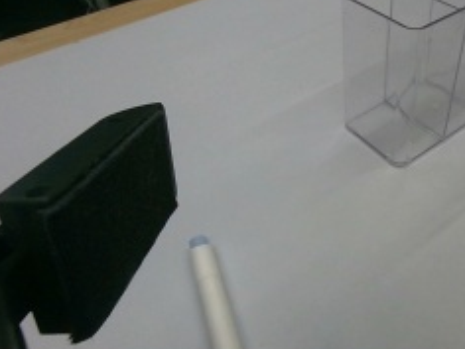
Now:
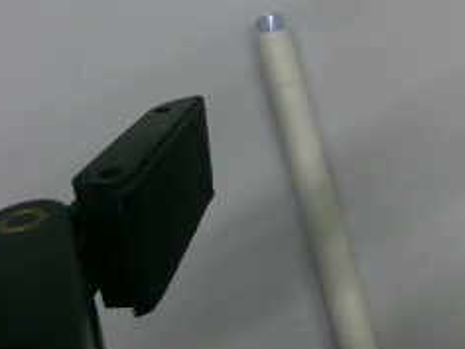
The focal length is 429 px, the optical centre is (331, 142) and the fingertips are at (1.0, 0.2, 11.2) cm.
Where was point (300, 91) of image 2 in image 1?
[217, 281]
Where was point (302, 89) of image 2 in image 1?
[218, 280]
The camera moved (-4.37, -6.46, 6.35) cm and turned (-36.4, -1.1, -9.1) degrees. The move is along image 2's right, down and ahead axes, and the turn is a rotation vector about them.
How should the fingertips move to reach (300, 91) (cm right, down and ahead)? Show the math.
Same point in image 1: (217, 281)
Lens distortion: small
Without the rotation = (217, 281) rotated by (36.4, 1.1, 9.1) degrees = (226, -20)
Disparity in y = -20 - 91 = -111 px
Pixels from centre = -20 - 142 = -162 px
Depth = (focal length · move down - pixels from centre · move ahead) / disparity = (429 · (-6.46) - (-162) · 6.35) / (-111) = (-2771.34 - (-1028.7)) / (-111) = -1742.64 / (-111) = 15.7 cm
Right of the camera = (x - centre x) · depth / focal length = (300 - 331) · 15.7 / 429 = -1.1 cm
Down from the camera = (y - centre y) · depth / focal length = (91 - 142) · 15.7 / 429 = -1.9 cm
From the fingertips = (right, down, depth) - fingertips = (-1.1, -1.9, 15.7) - (1.0, 0.2, 11.2) = (-2.1, -2.1, 4.5) cm
Between the fingers? no
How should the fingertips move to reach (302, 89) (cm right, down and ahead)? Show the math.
Same point in image 1: (218, 280)
Lens distortion: small
Without the rotation = (218, 280) rotated by (36.4, 1.1, 9.1) degrees = (227, -21)
Disparity in y = -21 - 89 = -110 px
Pixels from centre = -21 - 142 = -163 px
Depth = (focal length · move down - pixels from centre · move ahead) / disparity = (429 · (-6.46) - (-163) · 6.35) / (-110) = (-2771.34 - (-1035.05)) / (-110) = -1736.29 / (-110) = 15.8 cm
Right of the camera = (x - centre x) · depth / focal length = (302 - 331) · 15.8 / 429 = -1.1 cm
Down from the camera = (y - centre y) · depth / focal length = (89 - 142) · 15.8 / 429 = -2.0 cm
From the fingertips = (right, down, depth) - fingertips = (-1.1, -2.0, 15.8) - (1.0, 0.2, 11.2) = (-2.1, -2.2, 4.6) cm
Between the fingers? no
